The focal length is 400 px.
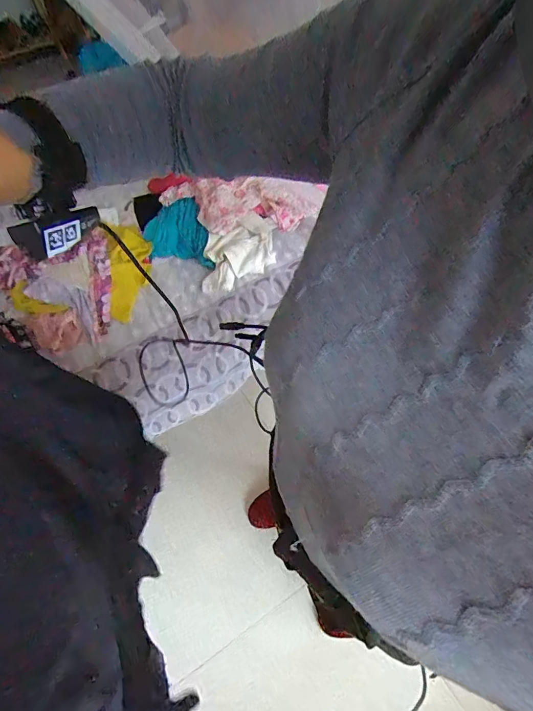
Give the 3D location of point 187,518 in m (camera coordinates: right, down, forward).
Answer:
(-0.251, 0.516, 1.276)

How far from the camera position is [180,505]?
128.2 centimetres

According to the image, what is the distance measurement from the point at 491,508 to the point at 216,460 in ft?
4.023

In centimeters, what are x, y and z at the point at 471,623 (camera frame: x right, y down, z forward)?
(7.9, 10.3, 15.5)

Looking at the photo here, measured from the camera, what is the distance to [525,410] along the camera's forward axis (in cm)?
15.5

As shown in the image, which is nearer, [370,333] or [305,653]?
[370,333]

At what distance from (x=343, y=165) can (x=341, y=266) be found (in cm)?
6.4

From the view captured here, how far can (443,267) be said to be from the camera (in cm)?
18.5

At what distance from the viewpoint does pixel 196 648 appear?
1102mm

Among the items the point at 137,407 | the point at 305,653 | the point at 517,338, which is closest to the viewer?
the point at 517,338

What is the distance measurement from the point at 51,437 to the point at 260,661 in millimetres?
799

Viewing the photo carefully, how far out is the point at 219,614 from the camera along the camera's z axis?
3.814ft

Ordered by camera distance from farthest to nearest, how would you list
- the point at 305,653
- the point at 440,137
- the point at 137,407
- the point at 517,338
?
the point at 305,653 → the point at 137,407 → the point at 440,137 → the point at 517,338

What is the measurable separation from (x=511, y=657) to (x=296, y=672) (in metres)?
1.166

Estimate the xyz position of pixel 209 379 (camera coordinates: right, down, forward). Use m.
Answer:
(-0.152, 0.065, 1.075)

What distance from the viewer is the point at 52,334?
1079 mm

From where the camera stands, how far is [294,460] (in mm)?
254

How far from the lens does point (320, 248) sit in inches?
9.49

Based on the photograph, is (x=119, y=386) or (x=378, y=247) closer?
(x=378, y=247)

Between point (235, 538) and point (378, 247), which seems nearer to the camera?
point (378, 247)

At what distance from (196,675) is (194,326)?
912 millimetres

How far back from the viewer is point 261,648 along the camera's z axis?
108.5cm

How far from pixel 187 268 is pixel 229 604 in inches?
38.92
